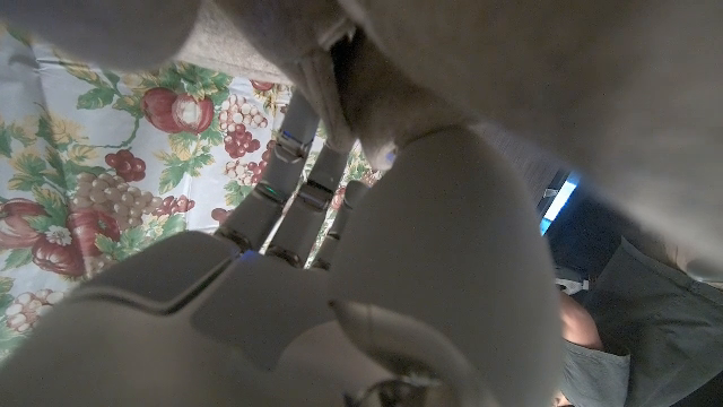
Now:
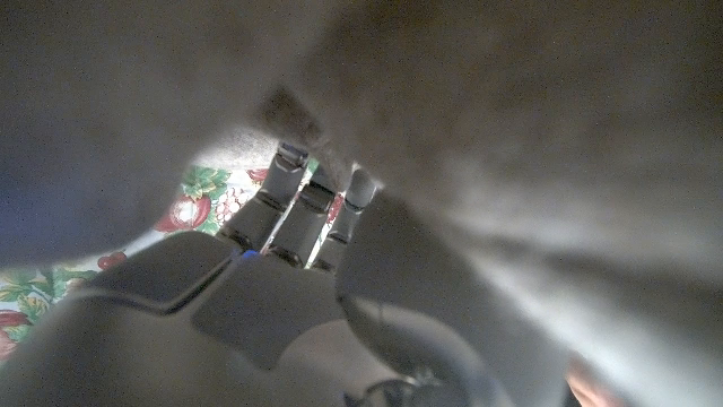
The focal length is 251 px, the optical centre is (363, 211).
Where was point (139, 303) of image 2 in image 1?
on the gripper
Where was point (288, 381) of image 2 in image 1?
moved
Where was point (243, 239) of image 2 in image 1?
on the gripper
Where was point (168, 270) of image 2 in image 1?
on the gripper
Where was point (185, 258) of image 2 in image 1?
on the gripper
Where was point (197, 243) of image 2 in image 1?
on the gripper
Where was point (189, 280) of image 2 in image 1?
on the gripper
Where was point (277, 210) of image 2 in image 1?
on the gripper
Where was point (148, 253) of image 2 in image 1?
on the gripper
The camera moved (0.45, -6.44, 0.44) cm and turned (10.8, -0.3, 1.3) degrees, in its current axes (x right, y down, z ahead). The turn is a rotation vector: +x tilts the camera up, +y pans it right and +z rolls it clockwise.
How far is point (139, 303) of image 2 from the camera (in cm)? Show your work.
Match in image 1: it moves with the camera, so can't triangulate
Depth by eye: about 5.3 cm
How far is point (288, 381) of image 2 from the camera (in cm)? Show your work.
Match in image 1: it moved, so can't triangulate
Depth by eye: about 4.9 cm
